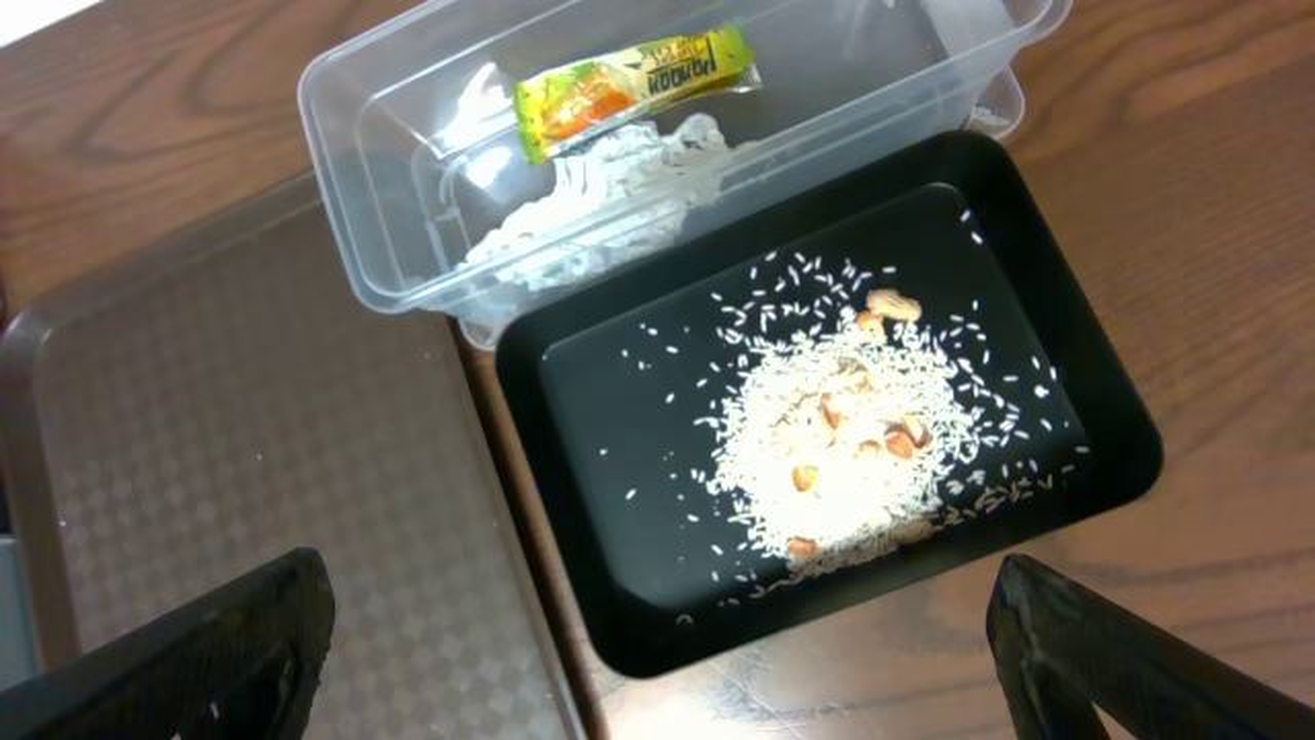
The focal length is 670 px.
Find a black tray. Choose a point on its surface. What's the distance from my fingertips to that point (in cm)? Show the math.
Where the fingertips would meet: pixel (650, 612), depth ≈ 9.5 cm
Black tray: pixel (907, 214), depth ≈ 35.6 cm
Forward = object depth - fingertip depth = 35.6 - 9.5 = 26.1 cm
Right of the fingertips ≈ 13.7 cm
Down from the fingertips ≈ -11.6 cm
Distance = √(forward² + right² + down²) = √(26.1² + 13.7² + (-11.6)²) = 31.7 cm
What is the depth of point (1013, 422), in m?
0.332
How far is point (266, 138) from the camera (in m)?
0.429
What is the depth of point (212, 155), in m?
0.434
